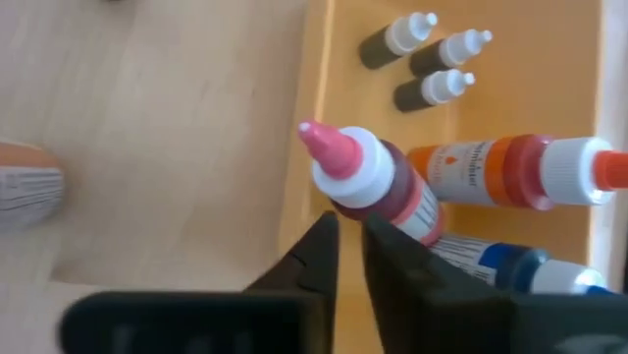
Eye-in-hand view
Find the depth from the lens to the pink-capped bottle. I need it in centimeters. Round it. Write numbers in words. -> Eleven centimetres.
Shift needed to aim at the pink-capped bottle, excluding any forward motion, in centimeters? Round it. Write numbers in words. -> Right: one centimetre and up: two centimetres.
